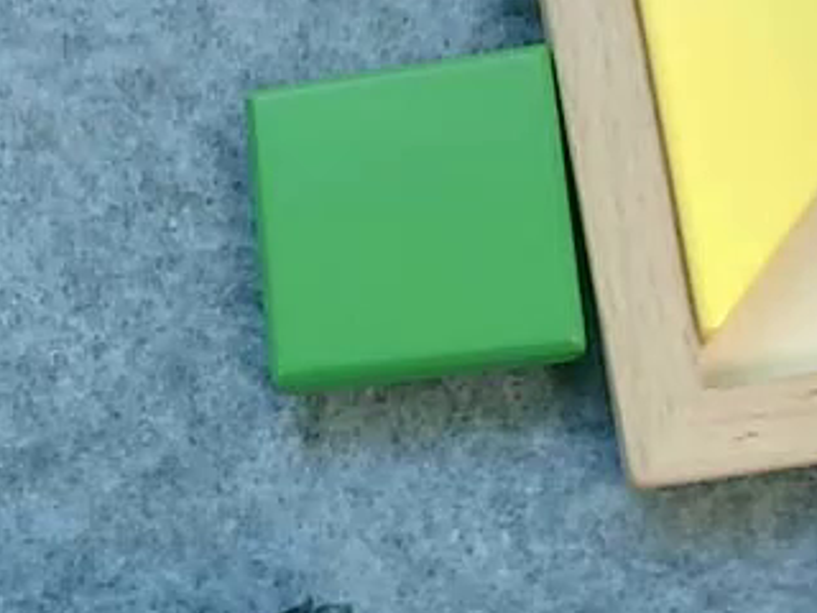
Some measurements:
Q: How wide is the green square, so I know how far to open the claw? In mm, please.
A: 34 millimetres
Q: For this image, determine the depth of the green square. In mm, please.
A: 123 millimetres
